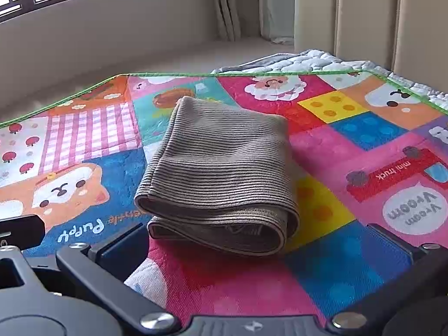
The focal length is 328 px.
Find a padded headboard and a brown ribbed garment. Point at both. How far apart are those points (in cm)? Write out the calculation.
Padded headboard: at (447, 1), depth ≈ 56.6 cm
Brown ribbed garment: at (221, 183), depth ≈ 33.4 cm
Gap in the image plane ≈ 57.7 cm
Depth gap = 56.6 - 33.4 = 23.2 cm
Straight-line distance = sqrt(gap in the image plane^2 + depth gap^2) = sqrt(57.7^2 + 23.2^2) = 62.2 cm
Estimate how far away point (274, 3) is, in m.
1.506
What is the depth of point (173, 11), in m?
1.485
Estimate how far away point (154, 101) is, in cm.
64.5
